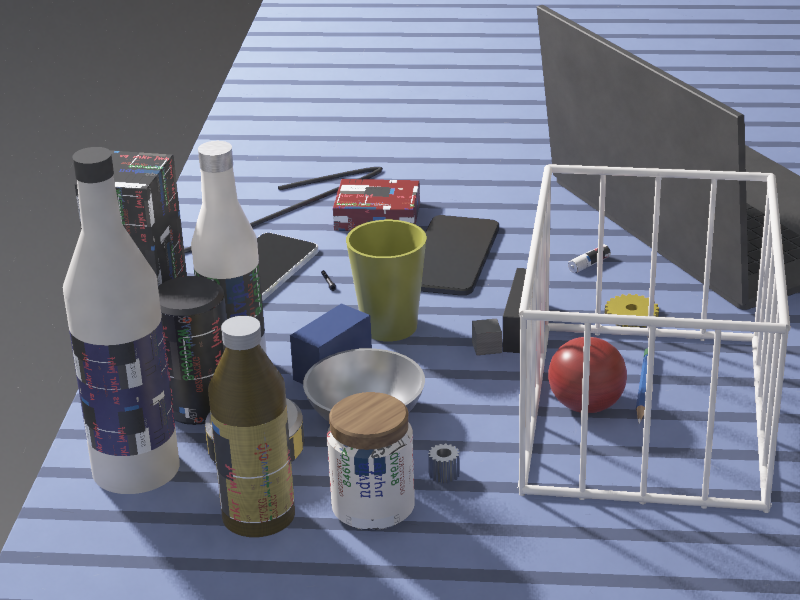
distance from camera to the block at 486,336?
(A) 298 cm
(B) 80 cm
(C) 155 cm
C
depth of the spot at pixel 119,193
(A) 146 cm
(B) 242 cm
A
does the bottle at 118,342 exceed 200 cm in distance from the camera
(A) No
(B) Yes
A
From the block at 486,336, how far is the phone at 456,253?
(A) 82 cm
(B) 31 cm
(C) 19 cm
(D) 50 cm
C
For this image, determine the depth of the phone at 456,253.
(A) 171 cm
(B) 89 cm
A
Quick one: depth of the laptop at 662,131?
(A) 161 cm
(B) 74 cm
A
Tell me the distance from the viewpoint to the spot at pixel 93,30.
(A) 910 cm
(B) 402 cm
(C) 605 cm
B
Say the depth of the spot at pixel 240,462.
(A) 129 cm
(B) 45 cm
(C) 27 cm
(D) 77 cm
A
